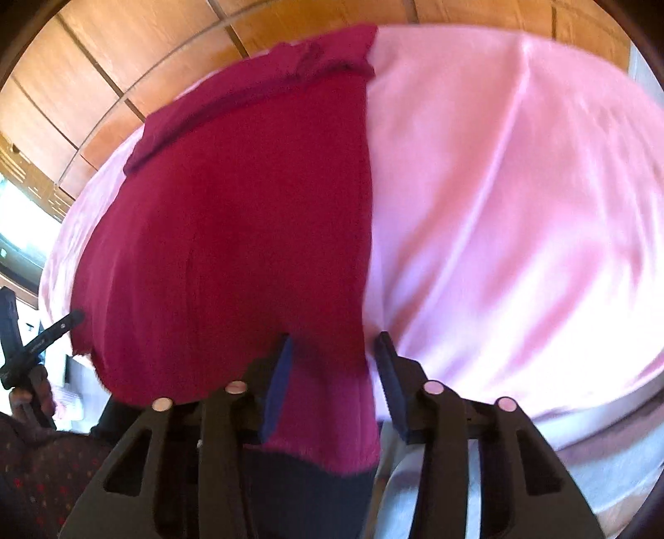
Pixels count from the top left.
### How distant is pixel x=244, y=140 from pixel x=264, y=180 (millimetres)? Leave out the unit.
66

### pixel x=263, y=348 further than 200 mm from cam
no

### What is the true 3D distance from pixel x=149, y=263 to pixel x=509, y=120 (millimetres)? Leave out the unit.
310

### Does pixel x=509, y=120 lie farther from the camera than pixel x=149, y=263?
no

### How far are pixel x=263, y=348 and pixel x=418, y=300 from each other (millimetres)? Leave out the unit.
85

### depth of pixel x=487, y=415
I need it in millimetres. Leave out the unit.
66

